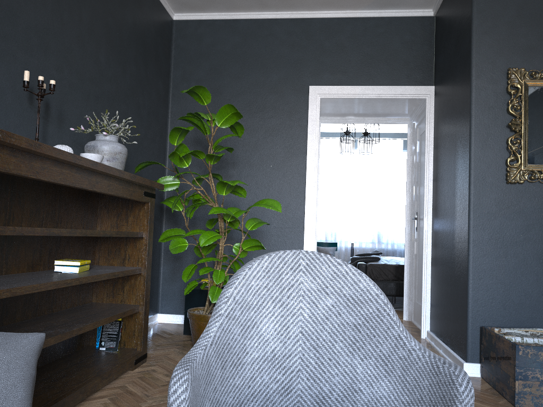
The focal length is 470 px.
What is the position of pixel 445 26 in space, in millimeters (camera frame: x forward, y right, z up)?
(3932, 1457, 1546)

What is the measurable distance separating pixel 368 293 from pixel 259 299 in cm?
29

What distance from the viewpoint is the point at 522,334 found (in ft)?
8.98

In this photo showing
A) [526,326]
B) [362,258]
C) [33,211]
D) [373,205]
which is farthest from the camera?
[373,205]

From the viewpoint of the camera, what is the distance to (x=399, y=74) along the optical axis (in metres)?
4.35

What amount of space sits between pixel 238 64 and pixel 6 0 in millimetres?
2505

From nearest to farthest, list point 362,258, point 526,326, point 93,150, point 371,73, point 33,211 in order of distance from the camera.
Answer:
point 33,211 < point 93,150 < point 526,326 < point 371,73 < point 362,258

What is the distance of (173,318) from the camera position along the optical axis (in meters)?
4.43

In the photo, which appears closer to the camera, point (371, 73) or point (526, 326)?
point (526, 326)

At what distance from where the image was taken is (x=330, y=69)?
443 centimetres

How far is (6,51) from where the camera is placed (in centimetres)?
227

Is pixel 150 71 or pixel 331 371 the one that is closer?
pixel 331 371

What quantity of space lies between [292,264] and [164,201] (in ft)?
8.47

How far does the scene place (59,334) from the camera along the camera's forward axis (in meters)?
2.12

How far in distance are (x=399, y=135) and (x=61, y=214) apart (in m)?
7.46

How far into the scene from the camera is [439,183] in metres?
3.98

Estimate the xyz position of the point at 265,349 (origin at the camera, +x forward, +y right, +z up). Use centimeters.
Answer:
(121, -1, -36)

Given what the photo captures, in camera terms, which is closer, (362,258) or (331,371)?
(331,371)

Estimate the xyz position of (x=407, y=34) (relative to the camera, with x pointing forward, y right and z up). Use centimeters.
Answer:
(437, 126, 164)

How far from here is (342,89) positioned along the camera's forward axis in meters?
4.37

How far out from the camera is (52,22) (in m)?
2.64

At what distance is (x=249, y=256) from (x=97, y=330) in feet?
5.57

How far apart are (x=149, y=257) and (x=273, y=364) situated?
6.64ft
